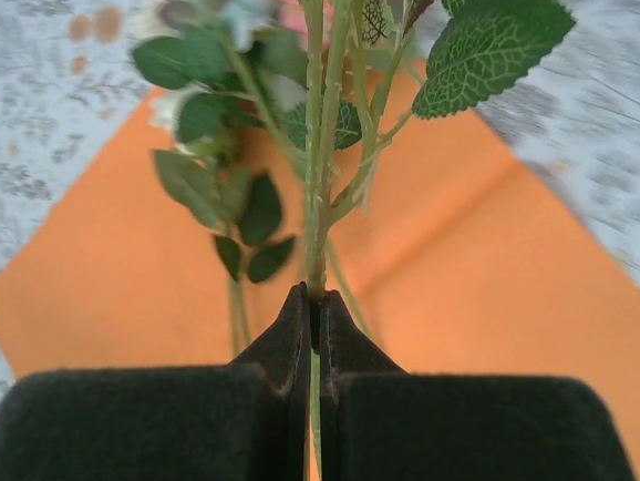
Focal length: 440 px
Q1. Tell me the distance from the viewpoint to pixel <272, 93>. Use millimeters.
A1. Roughly 306 millimeters from the viewpoint.

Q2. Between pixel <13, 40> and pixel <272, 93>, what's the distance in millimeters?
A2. It's about 398 millimeters.

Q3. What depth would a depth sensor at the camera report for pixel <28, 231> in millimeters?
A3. I'd estimate 500 millimeters.

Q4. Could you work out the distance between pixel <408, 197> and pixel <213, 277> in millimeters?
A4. It comes to 195 millimeters.

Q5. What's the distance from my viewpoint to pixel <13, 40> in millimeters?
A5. Roughly 503 millimeters.

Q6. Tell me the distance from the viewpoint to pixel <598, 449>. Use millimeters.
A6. Roughly 30 millimeters.

